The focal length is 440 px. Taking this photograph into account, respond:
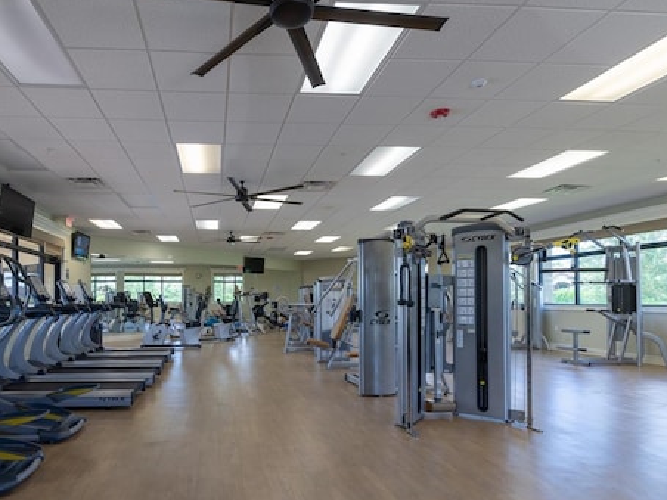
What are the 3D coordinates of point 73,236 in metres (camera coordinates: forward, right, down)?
(9.14, -5.85, -0.30)

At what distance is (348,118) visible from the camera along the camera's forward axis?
4452 mm

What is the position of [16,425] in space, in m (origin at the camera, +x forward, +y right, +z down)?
(2.62, -2.12, 1.17)

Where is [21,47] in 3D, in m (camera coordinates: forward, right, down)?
(2.98, -2.26, -1.46)

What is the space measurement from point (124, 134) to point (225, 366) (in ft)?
13.2

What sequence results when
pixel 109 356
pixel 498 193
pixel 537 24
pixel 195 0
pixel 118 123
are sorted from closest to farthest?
pixel 195 0 < pixel 537 24 < pixel 118 123 < pixel 109 356 < pixel 498 193

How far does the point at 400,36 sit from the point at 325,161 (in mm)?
2702

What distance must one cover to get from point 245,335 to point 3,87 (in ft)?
34.3

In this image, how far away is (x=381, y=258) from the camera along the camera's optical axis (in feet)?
17.8

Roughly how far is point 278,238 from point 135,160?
7.45 m

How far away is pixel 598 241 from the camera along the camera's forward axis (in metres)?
9.51

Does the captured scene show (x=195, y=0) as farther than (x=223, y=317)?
No

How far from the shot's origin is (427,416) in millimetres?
4154

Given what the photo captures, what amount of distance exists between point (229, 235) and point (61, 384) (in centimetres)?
759

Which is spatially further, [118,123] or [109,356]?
[109,356]

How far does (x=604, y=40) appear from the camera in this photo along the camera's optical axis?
3.40m

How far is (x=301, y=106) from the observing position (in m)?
4.13

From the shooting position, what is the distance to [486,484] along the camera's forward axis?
2.67 m

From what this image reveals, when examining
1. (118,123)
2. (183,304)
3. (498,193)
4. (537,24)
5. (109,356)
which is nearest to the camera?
(537,24)

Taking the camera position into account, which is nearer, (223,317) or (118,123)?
(118,123)

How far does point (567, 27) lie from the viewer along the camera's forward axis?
10.5 ft

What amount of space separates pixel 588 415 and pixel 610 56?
317cm

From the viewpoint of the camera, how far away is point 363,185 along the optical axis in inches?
277
